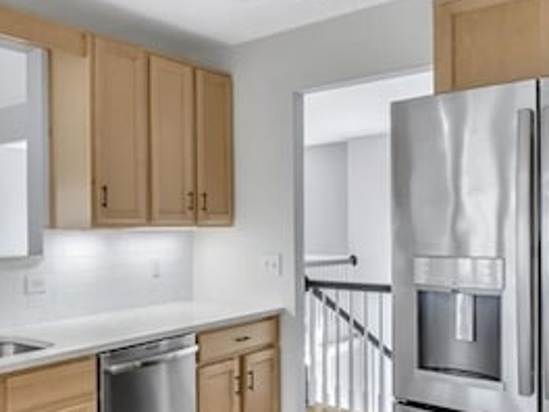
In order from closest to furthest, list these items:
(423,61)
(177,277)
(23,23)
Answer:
(23,23)
(423,61)
(177,277)

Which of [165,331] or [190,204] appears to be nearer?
[165,331]

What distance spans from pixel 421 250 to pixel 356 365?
260 cm

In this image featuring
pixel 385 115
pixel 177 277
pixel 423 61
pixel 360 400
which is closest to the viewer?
pixel 423 61

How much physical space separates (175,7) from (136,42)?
0.40m

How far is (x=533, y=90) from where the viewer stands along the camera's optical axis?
93.9 inches

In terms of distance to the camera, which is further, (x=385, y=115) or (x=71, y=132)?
(x=385, y=115)

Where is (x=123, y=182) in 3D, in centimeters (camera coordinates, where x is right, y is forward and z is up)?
(-77, 318, 12)

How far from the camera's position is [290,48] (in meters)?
3.83

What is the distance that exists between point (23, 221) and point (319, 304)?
108 inches

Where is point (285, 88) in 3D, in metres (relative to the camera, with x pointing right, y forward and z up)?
(0.04, 3.84, 0.68)

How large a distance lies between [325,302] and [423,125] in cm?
275

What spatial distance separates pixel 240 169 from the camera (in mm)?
3989

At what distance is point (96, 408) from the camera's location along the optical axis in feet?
8.32

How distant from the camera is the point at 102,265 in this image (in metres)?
3.46

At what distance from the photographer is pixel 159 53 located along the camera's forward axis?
11.7 feet

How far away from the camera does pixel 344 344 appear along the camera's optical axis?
16.9 feet

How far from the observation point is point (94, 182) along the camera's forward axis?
299cm

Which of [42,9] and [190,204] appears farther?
[190,204]

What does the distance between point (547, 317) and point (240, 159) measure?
6.90 feet

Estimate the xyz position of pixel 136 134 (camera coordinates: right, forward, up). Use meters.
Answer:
(-0.73, 3.27, 0.38)

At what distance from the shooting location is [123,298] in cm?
359

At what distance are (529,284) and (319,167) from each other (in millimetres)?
6834
